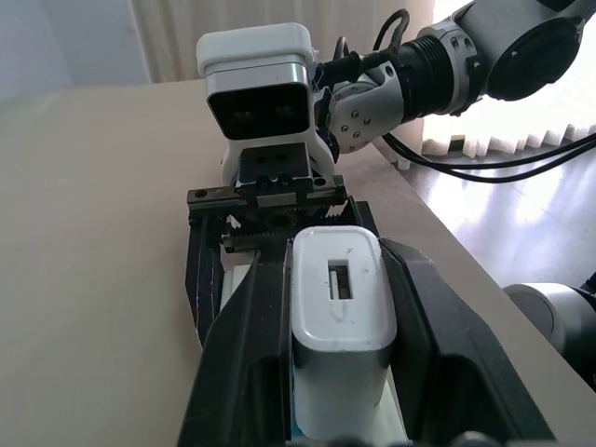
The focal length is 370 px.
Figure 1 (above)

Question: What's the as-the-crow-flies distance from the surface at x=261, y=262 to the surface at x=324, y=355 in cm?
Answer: 3 cm

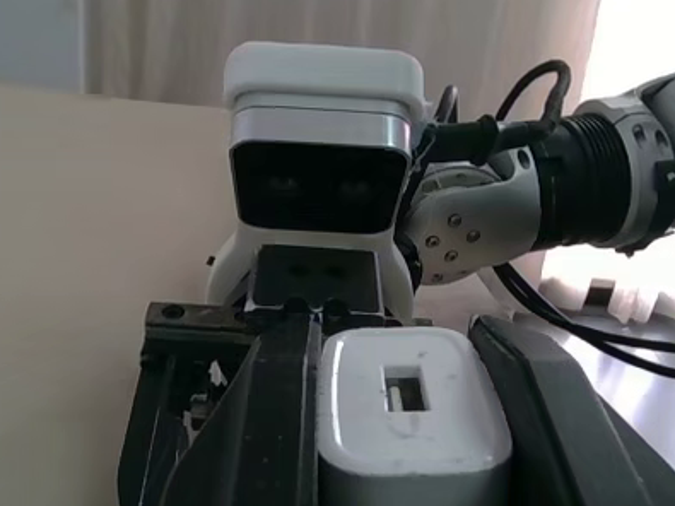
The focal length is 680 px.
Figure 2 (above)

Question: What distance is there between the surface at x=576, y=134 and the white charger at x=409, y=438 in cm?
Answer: 24 cm

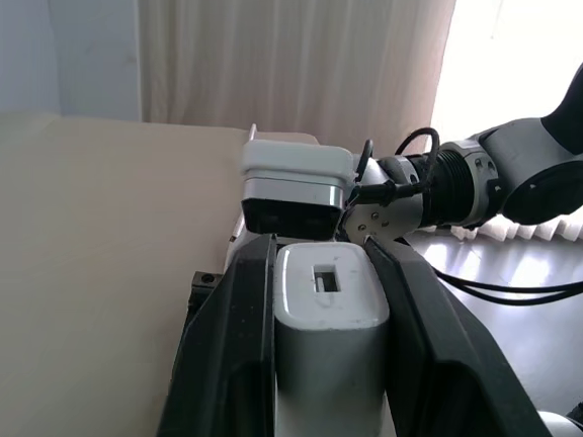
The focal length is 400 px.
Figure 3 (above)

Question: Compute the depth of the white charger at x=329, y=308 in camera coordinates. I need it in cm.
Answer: 7 cm

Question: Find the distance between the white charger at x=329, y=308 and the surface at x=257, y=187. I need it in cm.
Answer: 8 cm

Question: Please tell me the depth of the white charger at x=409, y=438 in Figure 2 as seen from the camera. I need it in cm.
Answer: 7 cm

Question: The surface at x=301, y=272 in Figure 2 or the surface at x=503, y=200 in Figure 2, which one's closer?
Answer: the surface at x=301, y=272 in Figure 2

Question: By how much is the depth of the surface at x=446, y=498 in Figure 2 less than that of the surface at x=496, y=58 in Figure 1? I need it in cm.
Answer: 18 cm

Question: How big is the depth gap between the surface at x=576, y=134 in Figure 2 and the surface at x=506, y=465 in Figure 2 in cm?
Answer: 21 cm

